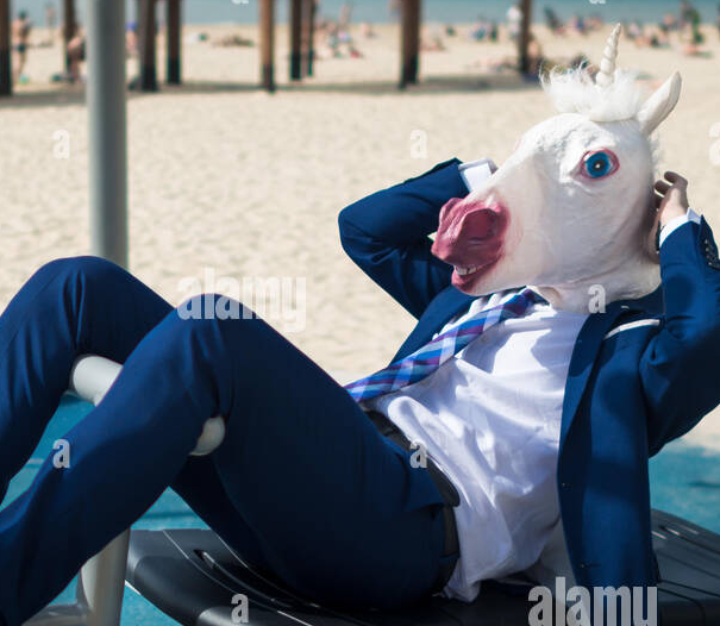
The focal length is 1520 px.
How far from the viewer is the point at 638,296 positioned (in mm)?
2251

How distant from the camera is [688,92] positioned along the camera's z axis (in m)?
19.7

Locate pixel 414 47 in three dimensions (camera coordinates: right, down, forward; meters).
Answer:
(0.72, -3.54, 20.52)

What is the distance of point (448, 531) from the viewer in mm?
2131

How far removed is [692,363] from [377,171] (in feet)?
32.0

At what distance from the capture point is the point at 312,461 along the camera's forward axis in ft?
6.47

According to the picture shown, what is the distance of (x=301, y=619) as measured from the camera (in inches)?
77.5

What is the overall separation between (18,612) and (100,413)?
0.26 metres

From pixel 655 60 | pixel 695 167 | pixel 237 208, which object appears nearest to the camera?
pixel 237 208

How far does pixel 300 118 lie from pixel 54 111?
2969 mm

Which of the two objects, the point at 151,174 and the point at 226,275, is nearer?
the point at 226,275

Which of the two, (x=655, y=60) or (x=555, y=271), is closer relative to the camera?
(x=555, y=271)

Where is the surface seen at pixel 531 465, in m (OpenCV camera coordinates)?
(0.24, 0.22, 2.19)

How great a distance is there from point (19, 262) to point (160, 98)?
10.1m

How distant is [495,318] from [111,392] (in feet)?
2.19

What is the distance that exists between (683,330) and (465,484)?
371 millimetres

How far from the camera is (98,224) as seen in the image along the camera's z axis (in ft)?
12.0

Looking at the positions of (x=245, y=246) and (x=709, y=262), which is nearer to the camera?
(x=709, y=262)

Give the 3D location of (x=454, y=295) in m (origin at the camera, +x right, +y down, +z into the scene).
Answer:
(0.15, -0.03, 2.43)

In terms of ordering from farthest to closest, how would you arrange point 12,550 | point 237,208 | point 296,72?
1. point 296,72
2. point 237,208
3. point 12,550

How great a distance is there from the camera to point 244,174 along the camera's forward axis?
1122 cm

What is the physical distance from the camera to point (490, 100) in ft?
59.7

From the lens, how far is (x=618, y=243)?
220cm
